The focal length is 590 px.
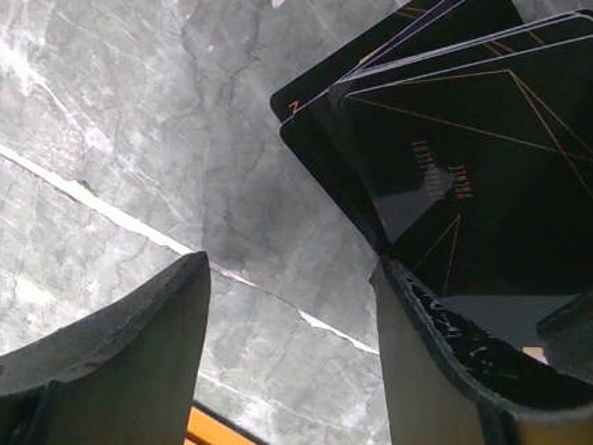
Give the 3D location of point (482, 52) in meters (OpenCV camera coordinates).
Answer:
(0.037, -0.034, 0.114)

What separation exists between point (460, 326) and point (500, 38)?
2.24 inches

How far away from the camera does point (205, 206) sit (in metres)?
0.15

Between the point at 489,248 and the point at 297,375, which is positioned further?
the point at 297,375

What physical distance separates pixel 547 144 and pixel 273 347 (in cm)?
9.3

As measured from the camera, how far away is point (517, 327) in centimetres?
13.9

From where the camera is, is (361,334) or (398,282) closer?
(398,282)

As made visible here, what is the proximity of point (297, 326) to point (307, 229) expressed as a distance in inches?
1.20

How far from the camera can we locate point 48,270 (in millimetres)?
166

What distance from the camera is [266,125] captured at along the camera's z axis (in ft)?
0.46

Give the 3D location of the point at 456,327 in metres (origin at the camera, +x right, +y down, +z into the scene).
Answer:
(0.026, 0.017, 0.096)

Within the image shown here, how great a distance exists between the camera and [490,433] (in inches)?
2.06

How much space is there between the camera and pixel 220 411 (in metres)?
0.18

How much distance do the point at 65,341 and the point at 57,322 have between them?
92 mm

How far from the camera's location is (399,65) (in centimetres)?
11.9

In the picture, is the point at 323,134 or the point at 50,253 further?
the point at 50,253

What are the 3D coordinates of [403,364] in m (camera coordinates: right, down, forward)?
(0.018, 0.024, 0.100)

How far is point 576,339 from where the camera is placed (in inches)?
4.05

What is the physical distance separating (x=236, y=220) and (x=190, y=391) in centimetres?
4.4

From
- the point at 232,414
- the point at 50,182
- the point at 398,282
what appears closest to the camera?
the point at 398,282

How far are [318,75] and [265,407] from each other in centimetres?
10.2

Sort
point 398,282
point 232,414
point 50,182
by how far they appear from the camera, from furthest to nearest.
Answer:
point 232,414, point 50,182, point 398,282

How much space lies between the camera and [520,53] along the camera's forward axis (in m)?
0.11
